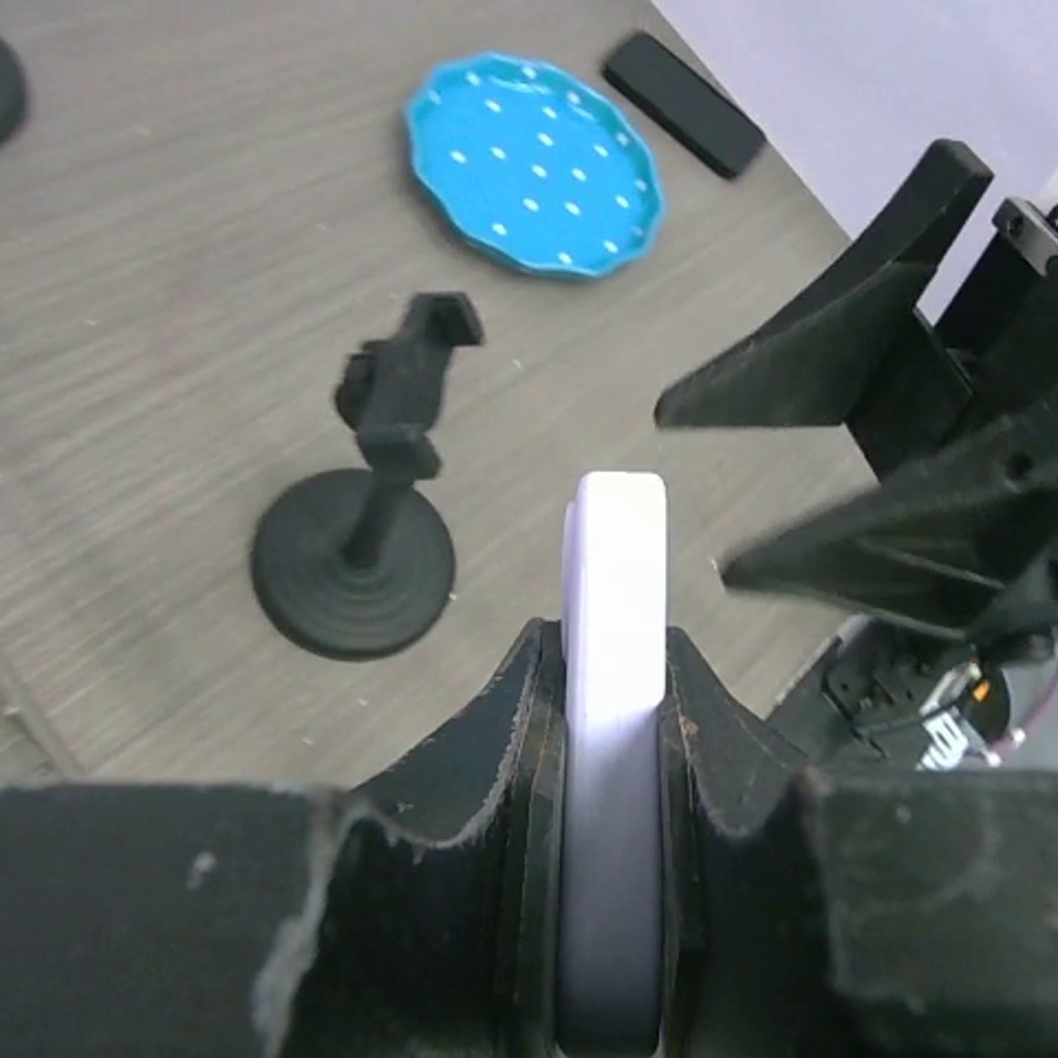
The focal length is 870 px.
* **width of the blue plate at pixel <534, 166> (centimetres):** 19.8
